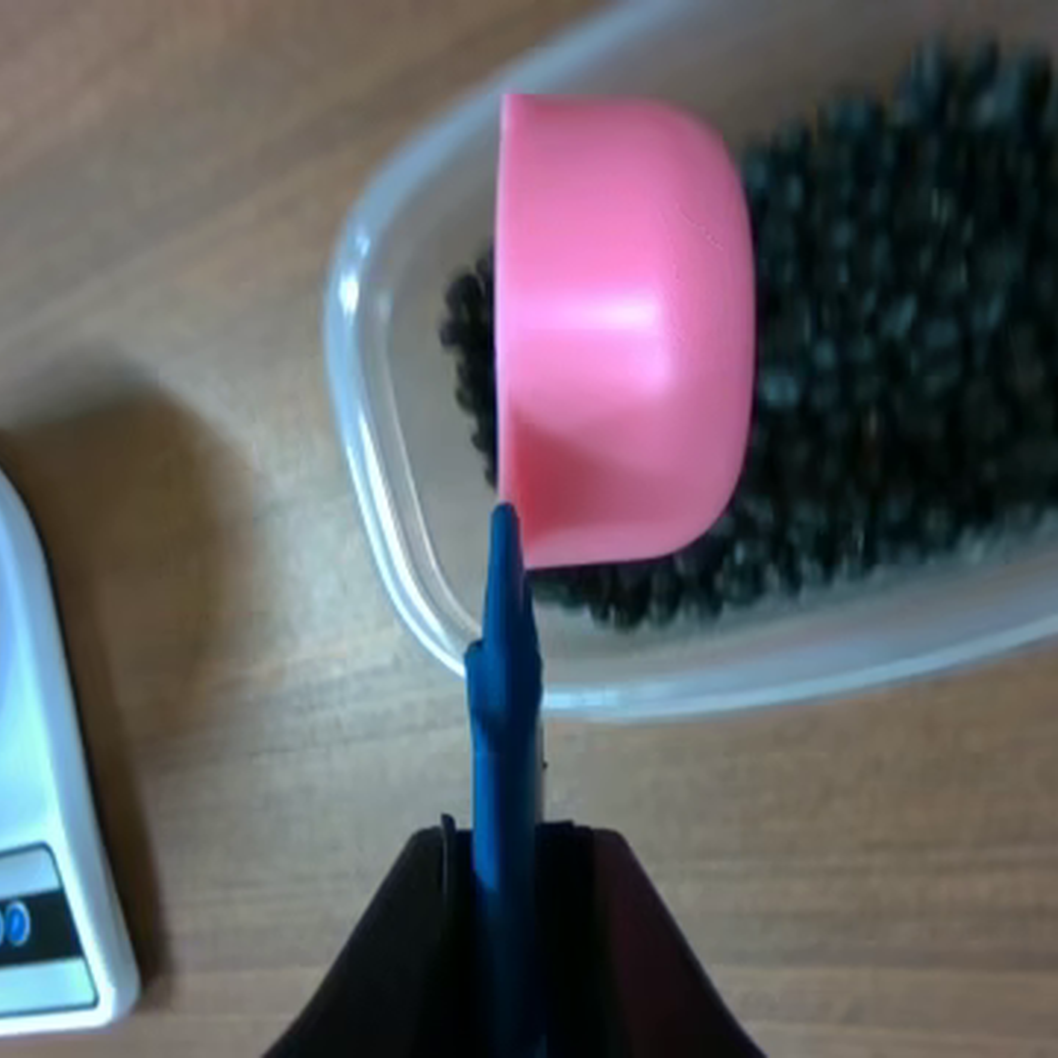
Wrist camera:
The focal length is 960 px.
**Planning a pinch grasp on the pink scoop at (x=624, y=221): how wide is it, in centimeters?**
3.5 centimeters

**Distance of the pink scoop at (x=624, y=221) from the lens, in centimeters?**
12.4 centimeters

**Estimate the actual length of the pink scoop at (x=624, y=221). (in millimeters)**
66 millimeters

